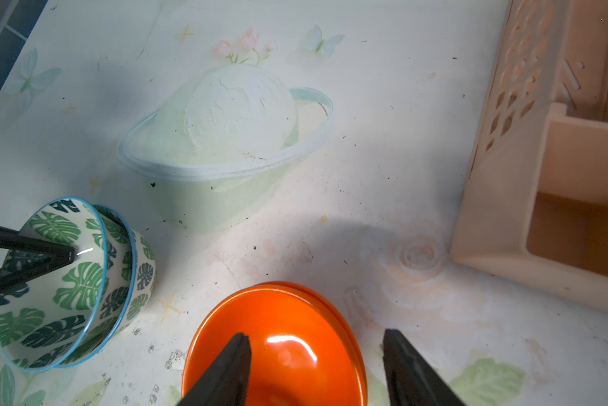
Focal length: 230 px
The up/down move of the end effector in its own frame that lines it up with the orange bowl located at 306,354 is 0.07 m down.
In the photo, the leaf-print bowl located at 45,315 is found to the left of the gripper.
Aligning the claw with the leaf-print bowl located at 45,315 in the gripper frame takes 0.23 m left and 0.08 m down.
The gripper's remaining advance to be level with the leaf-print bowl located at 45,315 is 0.07 m.
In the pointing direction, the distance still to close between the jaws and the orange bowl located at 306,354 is 0.04 m.
